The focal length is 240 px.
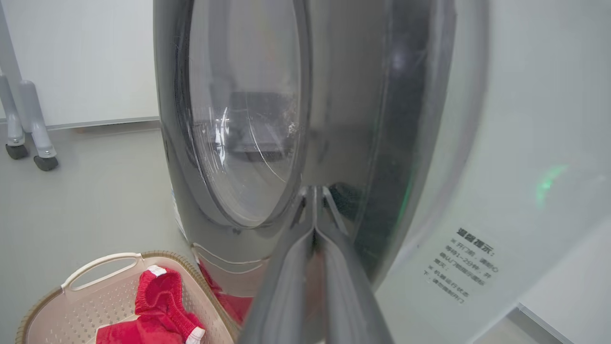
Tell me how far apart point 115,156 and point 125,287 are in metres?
0.60

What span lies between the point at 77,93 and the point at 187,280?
0.90 m

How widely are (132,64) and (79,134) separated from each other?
339mm

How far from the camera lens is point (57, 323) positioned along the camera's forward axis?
0.33 meters

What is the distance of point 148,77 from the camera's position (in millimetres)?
946

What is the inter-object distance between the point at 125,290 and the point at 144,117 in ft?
2.78

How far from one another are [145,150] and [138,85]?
11.08 inches

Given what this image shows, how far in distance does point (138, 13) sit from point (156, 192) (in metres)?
0.65

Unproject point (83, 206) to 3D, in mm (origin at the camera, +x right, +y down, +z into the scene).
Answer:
(-589, 96, 612)

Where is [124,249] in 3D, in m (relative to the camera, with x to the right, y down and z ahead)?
(-0.421, 0.186, 0.544)

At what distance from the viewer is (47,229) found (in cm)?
52.8

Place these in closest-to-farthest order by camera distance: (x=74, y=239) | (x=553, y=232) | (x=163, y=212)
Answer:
1. (x=553, y=232)
2. (x=74, y=239)
3. (x=163, y=212)

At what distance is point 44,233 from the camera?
516 mm

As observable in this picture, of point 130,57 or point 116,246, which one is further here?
point 130,57

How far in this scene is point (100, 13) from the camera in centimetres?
76.9

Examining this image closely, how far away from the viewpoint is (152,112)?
1.03 metres

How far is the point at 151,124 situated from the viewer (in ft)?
3.49

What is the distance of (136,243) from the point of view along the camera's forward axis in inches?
22.24

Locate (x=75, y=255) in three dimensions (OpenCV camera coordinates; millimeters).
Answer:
(-503, 187, 498)

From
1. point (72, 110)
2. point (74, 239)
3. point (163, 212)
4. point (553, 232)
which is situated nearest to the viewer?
point (553, 232)

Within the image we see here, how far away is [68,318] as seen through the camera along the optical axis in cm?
34.5

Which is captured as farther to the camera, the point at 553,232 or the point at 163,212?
the point at 163,212
